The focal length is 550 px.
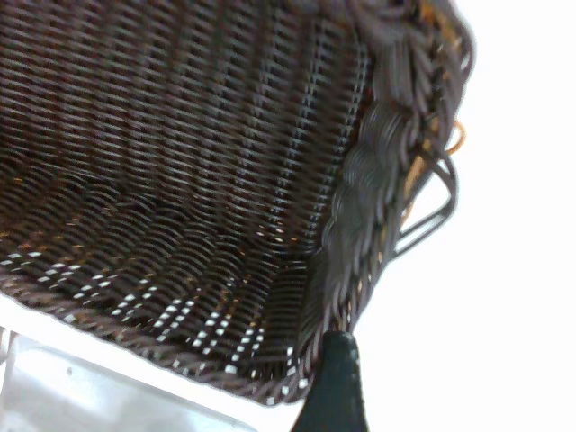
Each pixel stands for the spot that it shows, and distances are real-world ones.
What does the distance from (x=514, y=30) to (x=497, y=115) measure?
0.164ft

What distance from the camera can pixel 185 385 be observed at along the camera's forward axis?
1.486ft

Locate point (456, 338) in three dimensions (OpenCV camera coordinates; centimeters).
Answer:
(12.6, 8.6, 40.1)

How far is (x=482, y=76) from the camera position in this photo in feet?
1.099

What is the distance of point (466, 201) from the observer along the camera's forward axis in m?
0.365

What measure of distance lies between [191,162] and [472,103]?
0.181 m

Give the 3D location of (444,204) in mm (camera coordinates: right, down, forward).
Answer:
(107, -11, 366)

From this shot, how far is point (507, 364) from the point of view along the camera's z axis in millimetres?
400

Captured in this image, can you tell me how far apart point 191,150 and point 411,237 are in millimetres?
162

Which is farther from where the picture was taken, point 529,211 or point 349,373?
point 529,211

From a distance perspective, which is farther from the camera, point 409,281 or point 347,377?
point 409,281

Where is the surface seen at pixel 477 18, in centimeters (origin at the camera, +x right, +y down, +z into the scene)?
(11.4, -11.9, 32.3)

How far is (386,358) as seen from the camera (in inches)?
16.41

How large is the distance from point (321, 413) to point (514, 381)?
0.360m

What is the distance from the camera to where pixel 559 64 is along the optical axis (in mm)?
324

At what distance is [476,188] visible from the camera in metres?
0.361

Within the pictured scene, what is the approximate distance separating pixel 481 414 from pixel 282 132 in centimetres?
26.3

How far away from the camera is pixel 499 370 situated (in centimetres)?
40.3

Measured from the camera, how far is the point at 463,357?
0.405 metres

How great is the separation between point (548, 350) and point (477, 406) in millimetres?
68

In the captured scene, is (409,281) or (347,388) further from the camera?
(409,281)
